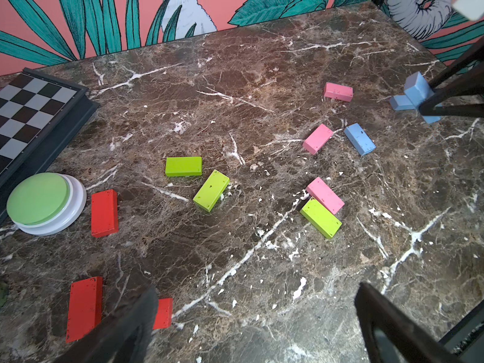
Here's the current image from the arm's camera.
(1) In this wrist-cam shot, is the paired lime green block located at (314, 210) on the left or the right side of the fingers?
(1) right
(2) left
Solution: (1) right
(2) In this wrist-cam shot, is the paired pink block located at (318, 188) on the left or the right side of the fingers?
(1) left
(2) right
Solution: (2) right
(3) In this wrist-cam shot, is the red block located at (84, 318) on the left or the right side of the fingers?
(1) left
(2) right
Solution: (1) left
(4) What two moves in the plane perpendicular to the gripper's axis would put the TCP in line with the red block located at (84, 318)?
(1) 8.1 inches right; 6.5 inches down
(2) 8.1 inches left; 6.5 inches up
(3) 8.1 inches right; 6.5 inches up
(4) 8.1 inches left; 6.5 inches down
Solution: (4) 8.1 inches left; 6.5 inches down
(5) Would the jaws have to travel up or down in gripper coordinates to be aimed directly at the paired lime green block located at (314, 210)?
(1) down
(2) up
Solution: (1) down
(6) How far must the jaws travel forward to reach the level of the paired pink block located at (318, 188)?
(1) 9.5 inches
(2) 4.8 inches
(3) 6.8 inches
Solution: (1) 9.5 inches
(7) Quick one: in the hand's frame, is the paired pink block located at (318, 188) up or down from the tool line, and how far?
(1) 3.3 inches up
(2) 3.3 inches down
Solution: (2) 3.3 inches down
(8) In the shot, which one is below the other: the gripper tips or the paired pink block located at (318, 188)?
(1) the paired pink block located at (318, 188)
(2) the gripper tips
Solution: (2) the gripper tips
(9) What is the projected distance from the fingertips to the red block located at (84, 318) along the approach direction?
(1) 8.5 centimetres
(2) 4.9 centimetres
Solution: (1) 8.5 centimetres
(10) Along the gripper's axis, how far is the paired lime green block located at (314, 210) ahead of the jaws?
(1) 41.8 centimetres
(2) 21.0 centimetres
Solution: (2) 21.0 centimetres
